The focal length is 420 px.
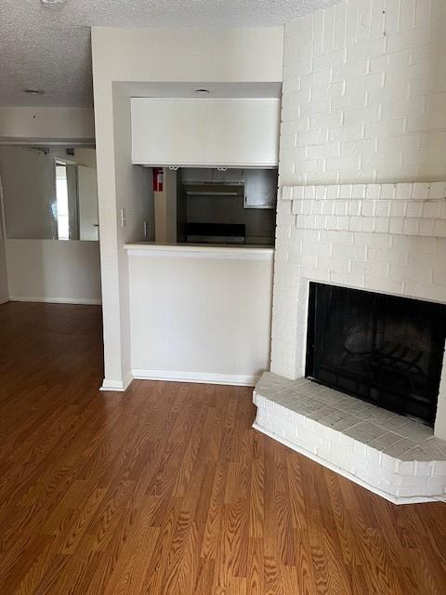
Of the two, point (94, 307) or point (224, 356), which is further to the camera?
point (94, 307)

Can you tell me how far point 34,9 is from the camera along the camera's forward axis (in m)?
2.35

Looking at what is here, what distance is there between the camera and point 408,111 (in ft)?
6.69

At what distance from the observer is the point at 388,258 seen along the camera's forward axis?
217 cm

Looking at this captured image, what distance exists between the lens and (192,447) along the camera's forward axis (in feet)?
7.84

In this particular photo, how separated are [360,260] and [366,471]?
1.08m

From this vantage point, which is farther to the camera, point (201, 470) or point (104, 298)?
point (104, 298)

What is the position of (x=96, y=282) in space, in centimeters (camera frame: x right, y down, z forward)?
(-175, -21, 581)

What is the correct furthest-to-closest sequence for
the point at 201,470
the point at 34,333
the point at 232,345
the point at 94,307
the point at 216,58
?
the point at 94,307
the point at 34,333
the point at 232,345
the point at 216,58
the point at 201,470

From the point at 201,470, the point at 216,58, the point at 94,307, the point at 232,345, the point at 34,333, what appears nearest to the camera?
the point at 201,470

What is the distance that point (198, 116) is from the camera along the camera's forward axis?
3.04 m

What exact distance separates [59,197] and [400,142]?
4843mm

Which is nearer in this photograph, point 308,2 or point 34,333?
point 308,2

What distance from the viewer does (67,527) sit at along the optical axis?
1771mm

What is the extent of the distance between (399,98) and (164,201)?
9.17ft

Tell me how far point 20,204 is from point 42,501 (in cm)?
476

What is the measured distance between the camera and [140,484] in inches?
80.9

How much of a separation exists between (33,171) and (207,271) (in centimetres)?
377

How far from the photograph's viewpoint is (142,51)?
2.64 metres

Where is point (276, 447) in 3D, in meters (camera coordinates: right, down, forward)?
(0.30, 0.86, 2.40)

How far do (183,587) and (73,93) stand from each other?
4.11 meters

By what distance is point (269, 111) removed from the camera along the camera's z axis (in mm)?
2945

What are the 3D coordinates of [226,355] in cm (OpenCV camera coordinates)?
(2, 44, 320)
